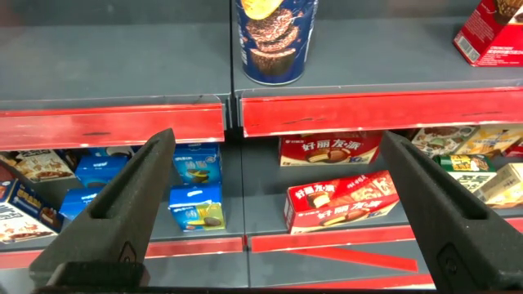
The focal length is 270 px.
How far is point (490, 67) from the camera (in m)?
0.29
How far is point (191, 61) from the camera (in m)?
0.29
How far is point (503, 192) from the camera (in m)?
0.56
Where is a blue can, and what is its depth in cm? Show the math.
Location: (274, 41)
Edge pixels: (240, 42), (308, 42)
Apparent span = 308 - 240 = 68 px
True span ≈ 6.2 cm
Depth = focal length * true span / apparent span = 270 * 6.2 / 68 = 24.6 cm
